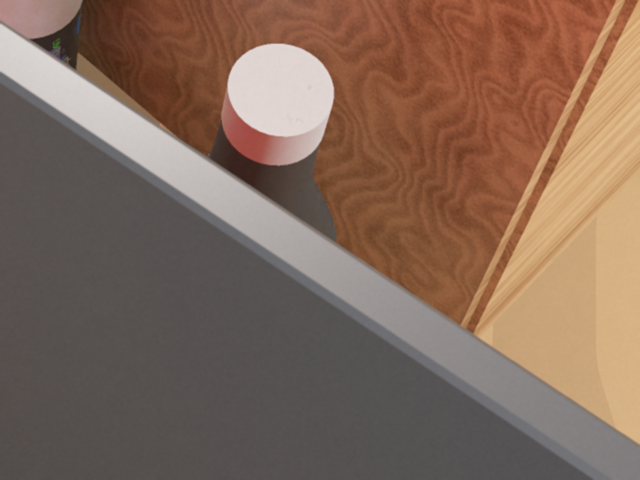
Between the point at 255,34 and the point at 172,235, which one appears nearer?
the point at 172,235

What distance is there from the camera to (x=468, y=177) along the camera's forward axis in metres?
0.763

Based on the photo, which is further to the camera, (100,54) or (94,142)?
(100,54)

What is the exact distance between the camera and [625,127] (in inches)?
31.60

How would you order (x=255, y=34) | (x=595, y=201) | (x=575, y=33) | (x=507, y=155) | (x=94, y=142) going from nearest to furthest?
(x=94, y=142) → (x=575, y=33) → (x=507, y=155) → (x=255, y=34) → (x=595, y=201)

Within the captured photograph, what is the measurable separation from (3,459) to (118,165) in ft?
0.449

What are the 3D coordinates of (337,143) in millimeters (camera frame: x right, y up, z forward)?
(6, 34, 810)

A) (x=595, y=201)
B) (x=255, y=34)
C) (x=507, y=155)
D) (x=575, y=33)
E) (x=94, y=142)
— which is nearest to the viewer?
(x=94, y=142)

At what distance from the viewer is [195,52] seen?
2.751 ft

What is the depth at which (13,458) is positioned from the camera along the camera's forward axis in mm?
430

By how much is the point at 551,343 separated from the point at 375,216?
99 millimetres

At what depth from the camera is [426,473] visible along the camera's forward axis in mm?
328

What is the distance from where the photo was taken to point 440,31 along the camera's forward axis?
715mm

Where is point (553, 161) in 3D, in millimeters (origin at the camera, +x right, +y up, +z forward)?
(75, 25, 736)

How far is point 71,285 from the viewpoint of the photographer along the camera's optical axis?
352 millimetres

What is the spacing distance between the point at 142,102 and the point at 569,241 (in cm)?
17.6

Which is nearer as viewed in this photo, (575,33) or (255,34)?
(575,33)

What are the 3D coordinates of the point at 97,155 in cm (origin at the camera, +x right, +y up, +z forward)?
(-3.0, 1.2, 31.3)

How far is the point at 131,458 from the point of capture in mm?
393

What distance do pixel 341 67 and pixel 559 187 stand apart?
84mm

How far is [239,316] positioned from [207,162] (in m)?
0.026

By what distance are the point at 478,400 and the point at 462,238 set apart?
49.3 centimetres

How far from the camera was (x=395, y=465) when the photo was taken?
1.091ft
